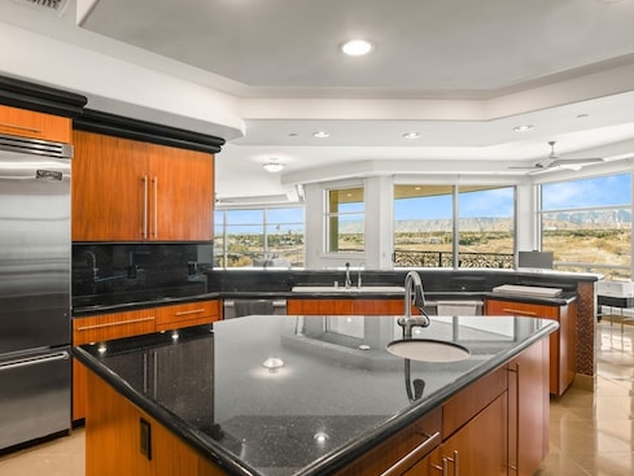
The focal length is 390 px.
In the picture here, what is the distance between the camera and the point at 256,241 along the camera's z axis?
12681 millimetres

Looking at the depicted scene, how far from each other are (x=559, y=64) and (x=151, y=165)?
3197mm

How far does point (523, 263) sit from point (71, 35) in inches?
248

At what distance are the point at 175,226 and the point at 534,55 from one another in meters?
3.12

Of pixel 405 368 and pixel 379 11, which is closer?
pixel 405 368

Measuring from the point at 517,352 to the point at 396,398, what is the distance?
0.85m

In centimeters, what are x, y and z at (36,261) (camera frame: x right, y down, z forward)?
(-184, 15, 256)

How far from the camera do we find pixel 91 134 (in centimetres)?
316

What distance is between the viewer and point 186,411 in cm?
106

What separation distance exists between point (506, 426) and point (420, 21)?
6.18ft

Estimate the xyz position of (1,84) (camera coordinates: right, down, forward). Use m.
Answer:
(-1.93, -0.93, 2.38)

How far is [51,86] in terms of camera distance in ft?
8.33

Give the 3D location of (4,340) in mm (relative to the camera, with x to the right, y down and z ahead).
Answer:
(-1956, 642, 2445)

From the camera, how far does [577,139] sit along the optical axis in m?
5.71

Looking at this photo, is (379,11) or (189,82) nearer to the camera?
(379,11)

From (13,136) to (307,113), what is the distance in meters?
2.16

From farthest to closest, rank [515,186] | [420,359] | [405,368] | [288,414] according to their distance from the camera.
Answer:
[515,186]
[420,359]
[405,368]
[288,414]

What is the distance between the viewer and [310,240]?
8.88 metres

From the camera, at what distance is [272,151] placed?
606 centimetres

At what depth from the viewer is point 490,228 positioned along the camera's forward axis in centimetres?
818

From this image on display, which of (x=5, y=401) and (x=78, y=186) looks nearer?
(x=5, y=401)

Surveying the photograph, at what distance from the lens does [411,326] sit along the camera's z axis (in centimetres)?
209

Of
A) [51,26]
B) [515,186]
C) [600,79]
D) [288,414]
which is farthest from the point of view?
[515,186]
